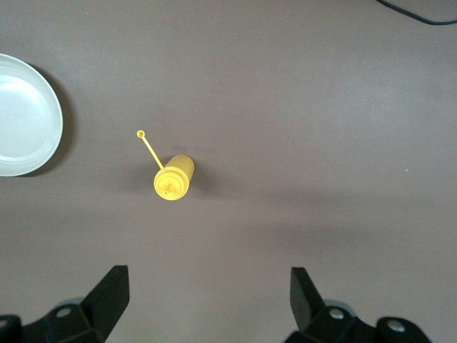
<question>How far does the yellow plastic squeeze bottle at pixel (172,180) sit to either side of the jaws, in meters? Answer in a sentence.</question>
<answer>To line the gripper up with the yellow plastic squeeze bottle at pixel (172,180), it needs to move 0.064 m to the left.</answer>
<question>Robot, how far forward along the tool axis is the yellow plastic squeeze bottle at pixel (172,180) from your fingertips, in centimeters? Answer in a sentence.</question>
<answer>Along the tool axis, the yellow plastic squeeze bottle at pixel (172,180) sits beyond the tool tip by 20.5 cm.</answer>
